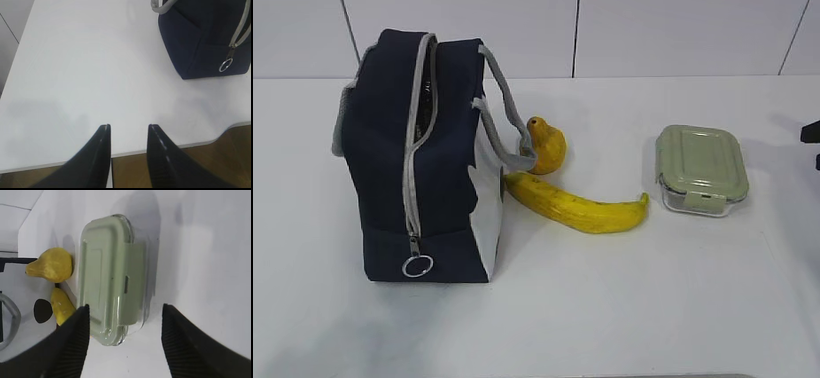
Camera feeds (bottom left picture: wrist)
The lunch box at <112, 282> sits 8 inches from the camera.
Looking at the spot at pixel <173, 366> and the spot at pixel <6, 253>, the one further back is the spot at pixel <6, 253>.
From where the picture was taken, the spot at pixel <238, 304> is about 7 inches away.
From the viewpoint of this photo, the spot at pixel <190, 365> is 3 inches away.
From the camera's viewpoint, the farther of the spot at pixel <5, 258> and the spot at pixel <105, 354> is the spot at pixel <5, 258>.
